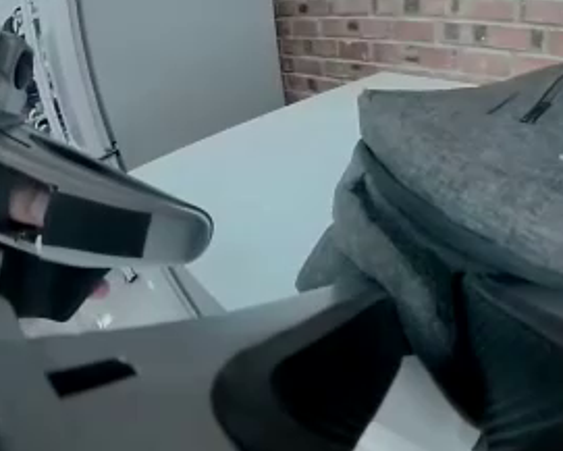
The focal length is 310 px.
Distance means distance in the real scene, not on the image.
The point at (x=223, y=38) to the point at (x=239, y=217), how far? The distance is about 61.8 centimeters.
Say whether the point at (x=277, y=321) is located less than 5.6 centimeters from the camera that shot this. No.
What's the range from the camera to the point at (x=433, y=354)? Looks like 10.5 centimeters.
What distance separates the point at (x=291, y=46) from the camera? Around 91.4 centimeters.
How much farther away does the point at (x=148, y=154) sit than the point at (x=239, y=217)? Roughly 44.1 centimeters.
